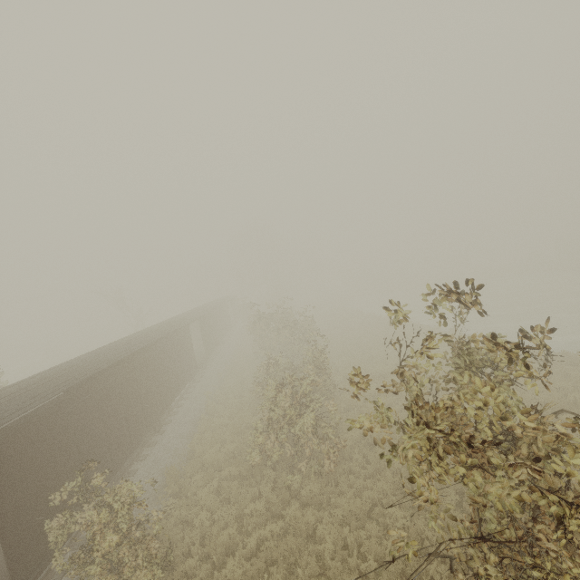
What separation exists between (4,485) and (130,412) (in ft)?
17.6

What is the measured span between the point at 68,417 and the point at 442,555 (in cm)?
981

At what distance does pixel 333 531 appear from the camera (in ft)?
26.1

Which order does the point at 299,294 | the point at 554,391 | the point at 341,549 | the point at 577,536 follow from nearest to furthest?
1. the point at 577,536
2. the point at 341,549
3. the point at 554,391
4. the point at 299,294

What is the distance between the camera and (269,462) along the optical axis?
1118 cm

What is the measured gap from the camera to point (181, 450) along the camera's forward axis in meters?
13.5

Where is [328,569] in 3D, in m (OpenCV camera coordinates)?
(0.99, 7.16, 7.43)

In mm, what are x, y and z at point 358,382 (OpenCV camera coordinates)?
(1217, 1652, 5156)

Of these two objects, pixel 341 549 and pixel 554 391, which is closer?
pixel 341 549

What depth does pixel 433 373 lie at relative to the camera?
1688 centimetres

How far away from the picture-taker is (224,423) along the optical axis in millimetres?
15867

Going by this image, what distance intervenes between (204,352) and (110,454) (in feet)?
54.1

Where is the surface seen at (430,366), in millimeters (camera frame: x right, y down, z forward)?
(2529, 1383, 5238)

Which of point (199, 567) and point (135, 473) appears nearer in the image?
point (199, 567)

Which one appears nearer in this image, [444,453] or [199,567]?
[444,453]

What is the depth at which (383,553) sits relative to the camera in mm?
7422

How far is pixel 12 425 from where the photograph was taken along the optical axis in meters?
6.70

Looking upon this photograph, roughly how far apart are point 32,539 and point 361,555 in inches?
319

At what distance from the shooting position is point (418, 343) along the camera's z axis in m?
22.3

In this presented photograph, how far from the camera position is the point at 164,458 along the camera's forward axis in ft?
42.7

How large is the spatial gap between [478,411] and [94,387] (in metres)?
11.1

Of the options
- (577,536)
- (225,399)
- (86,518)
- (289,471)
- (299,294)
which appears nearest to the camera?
(577,536)
